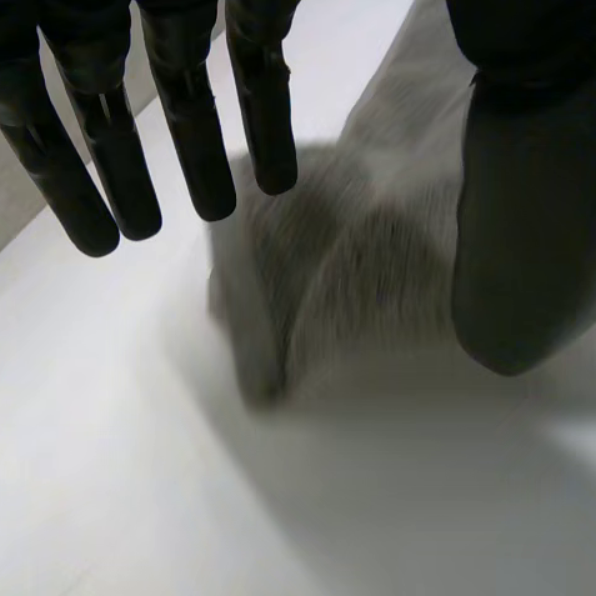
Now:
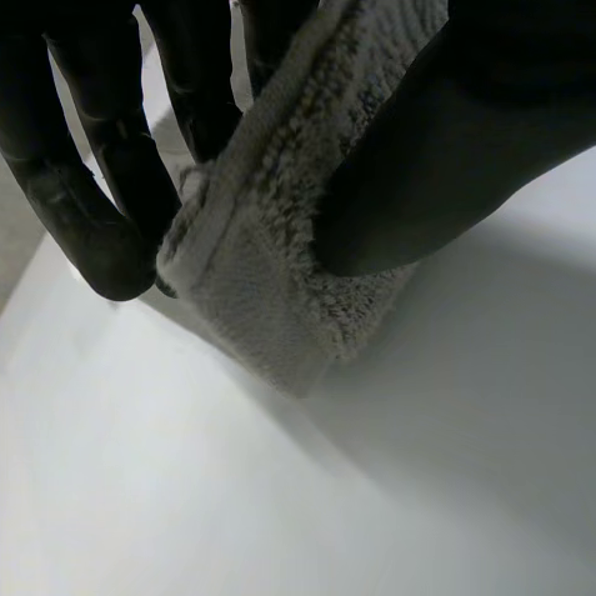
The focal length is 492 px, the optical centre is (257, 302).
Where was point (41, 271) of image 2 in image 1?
[31, 241]
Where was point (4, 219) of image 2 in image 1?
[8, 183]
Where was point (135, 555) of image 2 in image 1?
[55, 524]
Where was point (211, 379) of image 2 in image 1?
[164, 381]
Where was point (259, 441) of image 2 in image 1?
[191, 446]
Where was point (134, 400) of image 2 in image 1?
[89, 384]
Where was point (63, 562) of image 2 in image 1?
out of view
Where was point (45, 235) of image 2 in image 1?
[44, 207]
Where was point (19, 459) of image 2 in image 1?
out of view
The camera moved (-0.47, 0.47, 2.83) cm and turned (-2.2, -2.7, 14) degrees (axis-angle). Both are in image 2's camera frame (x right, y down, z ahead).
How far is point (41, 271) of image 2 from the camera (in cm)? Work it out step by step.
In image 1: (31, 241)
Lens distortion: small
Corrected for the turn = (31, 241) rotated by (2.2, 2.7, -14) degrees = (48, 276)
Shift in x = 48 - 41 = 7 px, too small to triangulate
Depth by eye: about 57.1 cm
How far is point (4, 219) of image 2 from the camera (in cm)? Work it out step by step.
In image 1: (8, 183)
Lens distortion: small
Corrected for the turn = (8, 183) rotated by (2.2, 2.7, -14) degrees = (11, 226)
Shift in x = 11 - 4 = 7 px, too small to triangulate
Depth by eye: about 60.5 cm
